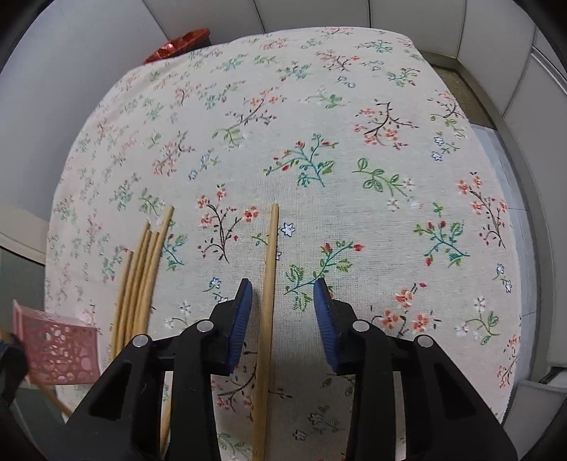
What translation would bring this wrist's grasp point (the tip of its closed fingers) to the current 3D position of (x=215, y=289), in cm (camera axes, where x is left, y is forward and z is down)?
(4.7, 0.8, 0.2)

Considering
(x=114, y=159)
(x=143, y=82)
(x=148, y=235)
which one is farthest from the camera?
(x=143, y=82)

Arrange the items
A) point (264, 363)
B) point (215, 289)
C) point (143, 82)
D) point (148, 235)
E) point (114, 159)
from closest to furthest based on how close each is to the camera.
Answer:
point (264, 363)
point (215, 289)
point (148, 235)
point (114, 159)
point (143, 82)

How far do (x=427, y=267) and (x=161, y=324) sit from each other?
0.619 feet

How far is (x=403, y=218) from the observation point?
0.402 ft

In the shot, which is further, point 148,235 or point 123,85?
point 123,85

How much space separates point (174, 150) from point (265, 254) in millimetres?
149

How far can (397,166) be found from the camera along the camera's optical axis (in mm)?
134

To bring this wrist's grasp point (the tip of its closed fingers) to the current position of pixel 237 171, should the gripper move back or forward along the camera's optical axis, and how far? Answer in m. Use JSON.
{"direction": "forward", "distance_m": 0.033}

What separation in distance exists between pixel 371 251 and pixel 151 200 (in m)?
0.19

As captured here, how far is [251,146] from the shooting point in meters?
0.17

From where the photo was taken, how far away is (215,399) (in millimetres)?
110

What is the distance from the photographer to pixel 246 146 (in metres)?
0.17

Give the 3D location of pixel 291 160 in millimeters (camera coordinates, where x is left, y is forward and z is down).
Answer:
(-6, 154, -52)

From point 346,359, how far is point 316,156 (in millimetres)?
131

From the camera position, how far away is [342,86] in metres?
0.17

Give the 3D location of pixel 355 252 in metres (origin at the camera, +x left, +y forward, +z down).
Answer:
(-0.043, 0.124, 0.012)

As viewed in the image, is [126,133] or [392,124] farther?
[126,133]

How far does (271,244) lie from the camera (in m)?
0.14

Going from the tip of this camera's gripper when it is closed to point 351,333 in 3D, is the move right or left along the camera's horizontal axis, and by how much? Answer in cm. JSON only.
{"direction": "right", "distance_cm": 2.4}

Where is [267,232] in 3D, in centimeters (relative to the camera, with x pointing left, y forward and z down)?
(1.0, 14.1, 0.0)

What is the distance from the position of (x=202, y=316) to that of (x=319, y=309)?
0.08 metres

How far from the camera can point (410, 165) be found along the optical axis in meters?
0.13

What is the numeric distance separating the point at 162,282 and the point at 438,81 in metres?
0.34

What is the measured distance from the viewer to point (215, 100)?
20.2cm

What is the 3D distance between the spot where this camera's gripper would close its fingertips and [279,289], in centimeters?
0.5

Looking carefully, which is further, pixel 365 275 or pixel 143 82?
pixel 143 82
